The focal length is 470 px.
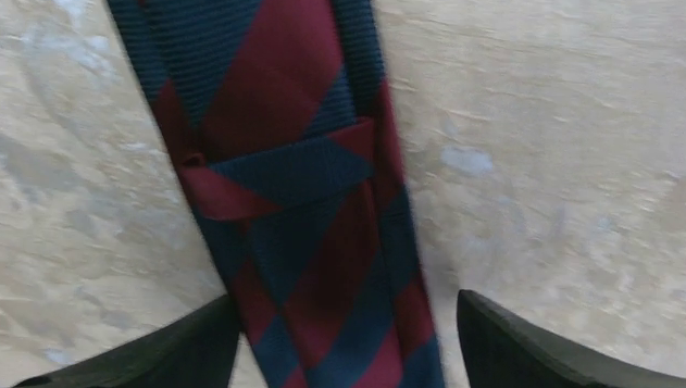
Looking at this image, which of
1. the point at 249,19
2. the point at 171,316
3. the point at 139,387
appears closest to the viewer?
the point at 139,387

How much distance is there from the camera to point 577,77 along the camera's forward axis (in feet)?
0.384

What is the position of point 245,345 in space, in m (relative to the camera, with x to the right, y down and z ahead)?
(-0.034, 0.052, 0.166)

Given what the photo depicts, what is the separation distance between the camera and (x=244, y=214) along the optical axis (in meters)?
0.110

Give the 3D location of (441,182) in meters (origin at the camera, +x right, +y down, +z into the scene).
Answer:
(0.028, -0.003, 0.132)

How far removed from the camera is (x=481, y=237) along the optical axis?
0.473ft

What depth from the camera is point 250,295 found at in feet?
0.458

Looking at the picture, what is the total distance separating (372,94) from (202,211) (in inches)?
1.92

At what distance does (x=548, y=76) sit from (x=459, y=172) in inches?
1.32

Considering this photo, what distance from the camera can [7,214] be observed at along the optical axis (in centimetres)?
13.1

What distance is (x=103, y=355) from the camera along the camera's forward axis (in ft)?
0.286

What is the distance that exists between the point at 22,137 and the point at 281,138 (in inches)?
2.63

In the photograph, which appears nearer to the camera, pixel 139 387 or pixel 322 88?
pixel 139 387

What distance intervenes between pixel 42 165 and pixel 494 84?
118 mm

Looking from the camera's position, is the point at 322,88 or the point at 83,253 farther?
the point at 83,253

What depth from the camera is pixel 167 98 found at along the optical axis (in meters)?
0.109

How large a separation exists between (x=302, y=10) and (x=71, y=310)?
0.398ft

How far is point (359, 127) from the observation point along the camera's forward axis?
0.110 meters

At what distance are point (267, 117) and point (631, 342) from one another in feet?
0.532

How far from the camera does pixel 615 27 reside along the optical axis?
11.0cm

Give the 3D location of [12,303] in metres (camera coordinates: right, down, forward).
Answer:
(-0.103, 0.034, 0.149)

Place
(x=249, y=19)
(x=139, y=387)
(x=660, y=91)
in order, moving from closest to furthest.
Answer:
(x=139, y=387) → (x=249, y=19) → (x=660, y=91)
